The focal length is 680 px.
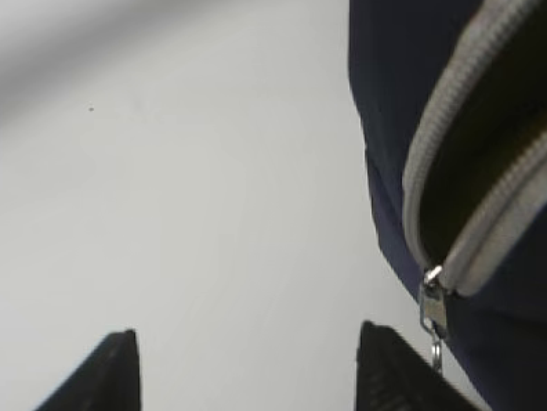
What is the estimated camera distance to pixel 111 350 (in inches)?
4.12

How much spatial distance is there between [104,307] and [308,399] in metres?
0.113

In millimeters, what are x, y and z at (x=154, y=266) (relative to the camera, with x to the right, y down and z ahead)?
(-59, 30, 329)

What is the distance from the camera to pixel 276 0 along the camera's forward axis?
0.440 metres

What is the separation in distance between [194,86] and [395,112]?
275mm

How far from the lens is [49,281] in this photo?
34.1 centimetres

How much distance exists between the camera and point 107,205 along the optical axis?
36.4 cm

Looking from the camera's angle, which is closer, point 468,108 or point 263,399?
point 468,108

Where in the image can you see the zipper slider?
[435,303]

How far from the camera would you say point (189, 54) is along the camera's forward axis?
1.406 ft

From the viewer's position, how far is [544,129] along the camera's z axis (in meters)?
0.125

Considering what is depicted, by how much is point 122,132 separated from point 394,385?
33.0 cm

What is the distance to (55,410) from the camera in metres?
0.088

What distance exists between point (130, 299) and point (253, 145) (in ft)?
0.345

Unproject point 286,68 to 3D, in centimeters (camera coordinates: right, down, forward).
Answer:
(0.7, -7.9, 39.5)

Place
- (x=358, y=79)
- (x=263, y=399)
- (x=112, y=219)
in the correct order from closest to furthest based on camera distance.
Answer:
1. (x=358, y=79)
2. (x=263, y=399)
3. (x=112, y=219)

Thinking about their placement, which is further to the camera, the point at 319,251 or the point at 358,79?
the point at 319,251

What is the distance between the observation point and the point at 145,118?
0.401 meters
